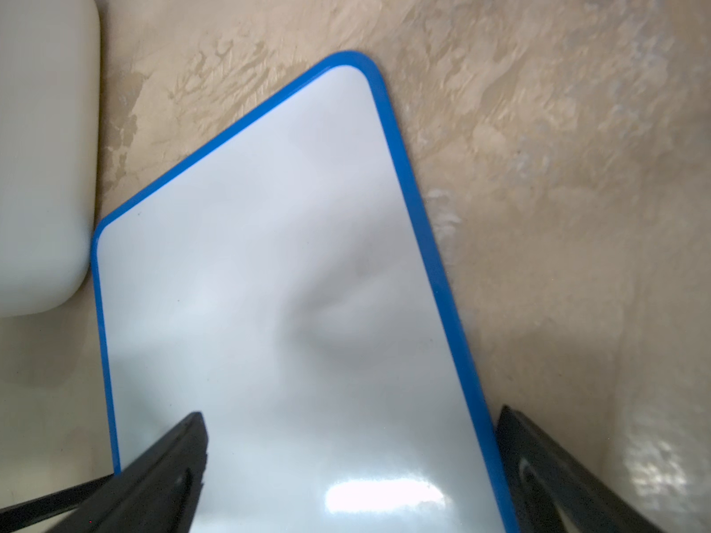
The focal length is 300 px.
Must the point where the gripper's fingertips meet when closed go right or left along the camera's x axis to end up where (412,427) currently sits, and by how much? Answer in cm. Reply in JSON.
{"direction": "right", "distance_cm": 2.1}

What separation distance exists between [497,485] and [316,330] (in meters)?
0.083

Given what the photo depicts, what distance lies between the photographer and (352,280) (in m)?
0.126

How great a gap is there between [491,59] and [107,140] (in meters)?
0.244

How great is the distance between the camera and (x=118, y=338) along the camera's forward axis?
0.191 m

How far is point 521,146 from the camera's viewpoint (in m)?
0.102

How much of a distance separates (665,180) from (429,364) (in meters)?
0.088

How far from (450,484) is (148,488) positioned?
0.094m

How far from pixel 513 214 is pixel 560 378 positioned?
0.168ft

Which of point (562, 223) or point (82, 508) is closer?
point (82, 508)

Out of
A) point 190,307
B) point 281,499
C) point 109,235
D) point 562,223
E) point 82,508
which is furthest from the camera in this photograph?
point 109,235

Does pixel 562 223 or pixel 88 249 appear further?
pixel 88 249

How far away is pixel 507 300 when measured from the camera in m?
0.102

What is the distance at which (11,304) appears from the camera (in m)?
0.181

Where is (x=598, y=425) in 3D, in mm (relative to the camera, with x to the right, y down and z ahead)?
(74, 45, 91)

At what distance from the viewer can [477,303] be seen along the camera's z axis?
0.106 metres

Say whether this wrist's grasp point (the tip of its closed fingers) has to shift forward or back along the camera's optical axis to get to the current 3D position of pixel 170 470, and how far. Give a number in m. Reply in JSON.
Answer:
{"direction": "back", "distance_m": 0.018}

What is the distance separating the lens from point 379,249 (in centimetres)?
12.2

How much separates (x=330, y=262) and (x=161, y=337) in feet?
0.388

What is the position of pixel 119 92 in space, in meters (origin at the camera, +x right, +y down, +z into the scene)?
(-0.162, -0.112, 0.204)

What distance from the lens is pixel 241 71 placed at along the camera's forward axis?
0.157 metres

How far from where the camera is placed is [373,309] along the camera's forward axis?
122 millimetres

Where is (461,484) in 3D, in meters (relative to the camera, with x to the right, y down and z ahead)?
(0.038, 0.072, 0.106)

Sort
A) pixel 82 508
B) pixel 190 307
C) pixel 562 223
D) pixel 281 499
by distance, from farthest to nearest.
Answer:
pixel 190 307 > pixel 281 499 > pixel 562 223 > pixel 82 508

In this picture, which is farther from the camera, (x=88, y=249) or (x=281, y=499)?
(x=88, y=249)

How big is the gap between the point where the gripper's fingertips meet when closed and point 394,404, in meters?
0.026

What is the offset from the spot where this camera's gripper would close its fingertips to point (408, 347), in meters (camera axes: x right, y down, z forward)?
(0.020, -0.021, 0.020)
